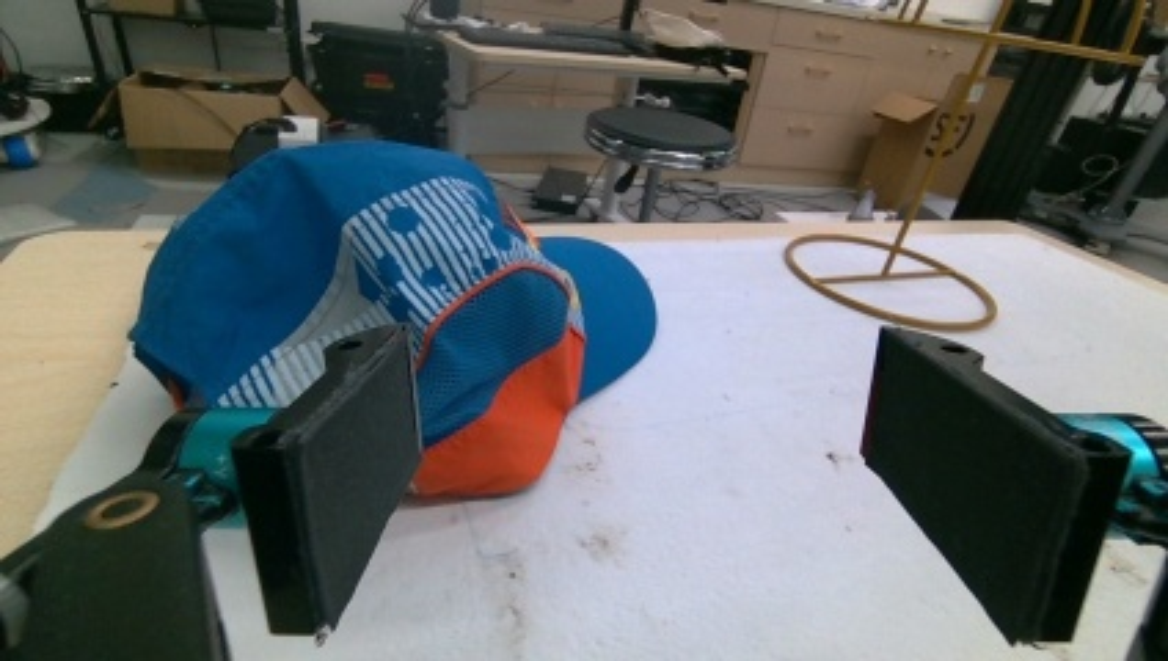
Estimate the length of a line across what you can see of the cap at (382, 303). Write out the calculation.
Real span: about 18.7 cm
Edge pixels: (177, 226), (602, 387)
Span in pixels = sqrt((602 - 177)^2 + (387 - 226)^2) = 454 px
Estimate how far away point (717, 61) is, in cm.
162.2
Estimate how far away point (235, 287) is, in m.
0.203
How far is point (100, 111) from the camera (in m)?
2.241
